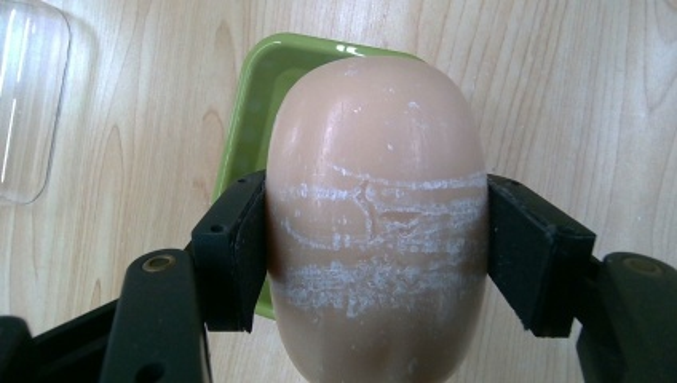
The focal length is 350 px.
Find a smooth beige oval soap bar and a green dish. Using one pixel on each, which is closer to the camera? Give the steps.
Smooth beige oval soap bar: pixel (377, 176), depth ≈ 6.7 cm
Green dish: pixel (288, 53), depth ≈ 15.2 cm
Depths: 6.7 < 15.2
Answer: smooth beige oval soap bar
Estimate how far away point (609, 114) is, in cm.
16.3
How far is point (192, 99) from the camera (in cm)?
19.9
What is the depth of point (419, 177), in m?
0.068
